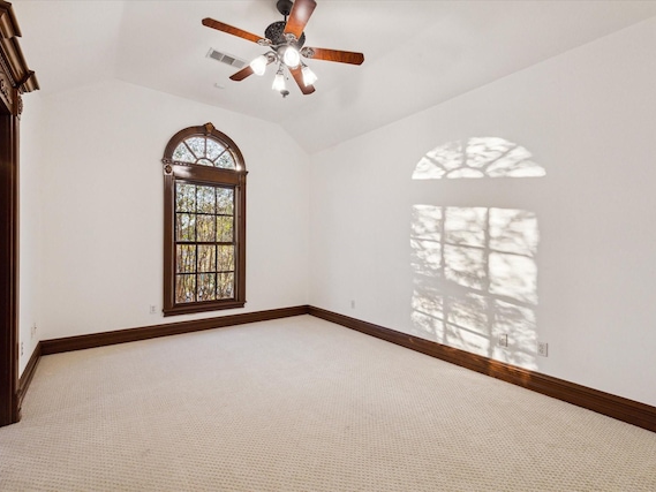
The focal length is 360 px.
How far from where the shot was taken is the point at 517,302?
3.20 meters

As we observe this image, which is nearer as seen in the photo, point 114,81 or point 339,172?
point 114,81

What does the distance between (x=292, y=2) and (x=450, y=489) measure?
329cm

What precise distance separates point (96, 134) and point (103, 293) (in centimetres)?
180

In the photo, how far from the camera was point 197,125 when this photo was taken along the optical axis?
15.8 ft

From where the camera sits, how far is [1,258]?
7.57ft

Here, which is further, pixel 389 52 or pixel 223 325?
pixel 223 325

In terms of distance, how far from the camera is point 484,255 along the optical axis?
343cm

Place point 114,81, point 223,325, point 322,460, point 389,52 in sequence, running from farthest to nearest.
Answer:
point 223,325 → point 114,81 → point 389,52 → point 322,460

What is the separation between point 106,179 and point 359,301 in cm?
344

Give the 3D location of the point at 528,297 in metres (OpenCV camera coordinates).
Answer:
(1.72, 0.45, 3.12)

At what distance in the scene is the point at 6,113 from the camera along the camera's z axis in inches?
91.3

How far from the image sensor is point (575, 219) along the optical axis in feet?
9.35

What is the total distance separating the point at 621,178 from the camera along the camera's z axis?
103 inches

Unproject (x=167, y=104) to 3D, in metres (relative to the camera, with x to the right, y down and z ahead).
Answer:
(-2.01, -1.78, 4.55)

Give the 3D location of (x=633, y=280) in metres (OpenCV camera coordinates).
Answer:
(2.16, 0.24, 2.57)

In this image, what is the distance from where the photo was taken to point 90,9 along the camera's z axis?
2524 mm

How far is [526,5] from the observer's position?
2.61m

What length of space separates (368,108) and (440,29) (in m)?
1.47

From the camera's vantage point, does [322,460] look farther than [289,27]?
No

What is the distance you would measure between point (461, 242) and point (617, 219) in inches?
50.2

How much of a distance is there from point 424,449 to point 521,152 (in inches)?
100

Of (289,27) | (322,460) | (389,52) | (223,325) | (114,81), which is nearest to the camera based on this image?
(322,460)
